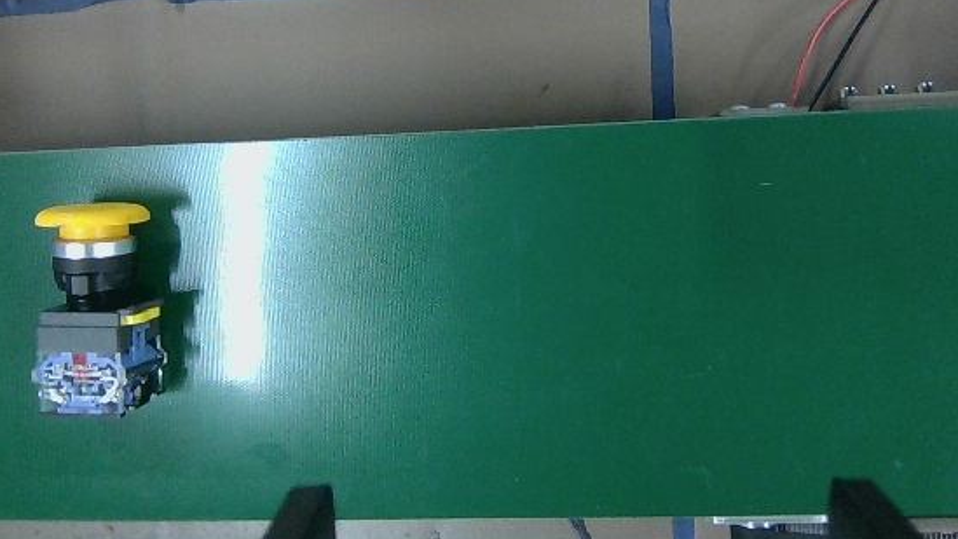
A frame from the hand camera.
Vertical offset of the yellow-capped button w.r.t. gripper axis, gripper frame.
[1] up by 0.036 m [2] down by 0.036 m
[1] up by 0.036 m
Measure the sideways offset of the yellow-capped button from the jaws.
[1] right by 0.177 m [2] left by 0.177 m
[2] left by 0.177 m
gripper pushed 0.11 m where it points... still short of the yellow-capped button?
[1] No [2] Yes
[2] Yes
